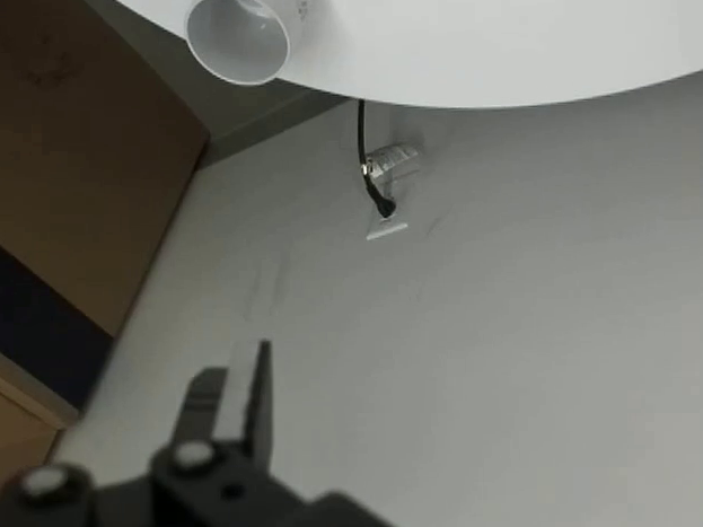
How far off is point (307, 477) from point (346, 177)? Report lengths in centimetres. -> ~58.2cm
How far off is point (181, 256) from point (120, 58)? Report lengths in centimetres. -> ~43.4cm
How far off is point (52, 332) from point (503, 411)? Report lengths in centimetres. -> ~81.8cm
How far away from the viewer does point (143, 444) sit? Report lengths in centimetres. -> ~127.3cm
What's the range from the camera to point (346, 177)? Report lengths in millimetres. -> ~1431mm
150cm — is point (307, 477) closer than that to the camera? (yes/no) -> yes
